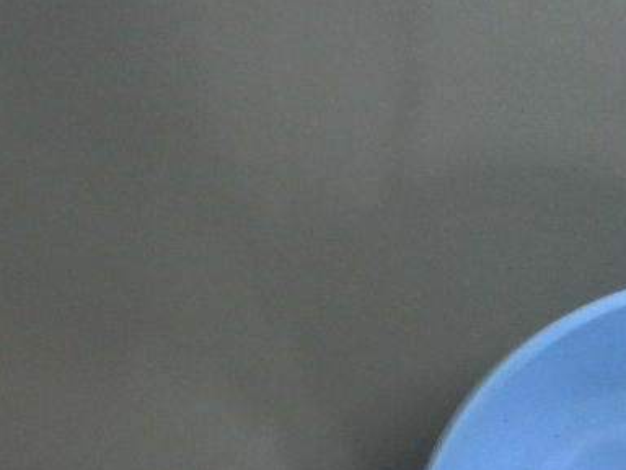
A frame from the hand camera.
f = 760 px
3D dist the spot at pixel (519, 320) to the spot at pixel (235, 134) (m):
0.098
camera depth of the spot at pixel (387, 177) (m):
0.218
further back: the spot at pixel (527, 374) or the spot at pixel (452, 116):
spot at pixel (452, 116)
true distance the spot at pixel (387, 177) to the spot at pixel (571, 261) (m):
0.059
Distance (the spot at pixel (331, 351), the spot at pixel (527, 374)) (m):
0.057
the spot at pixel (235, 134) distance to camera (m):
0.219
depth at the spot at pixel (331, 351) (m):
0.219
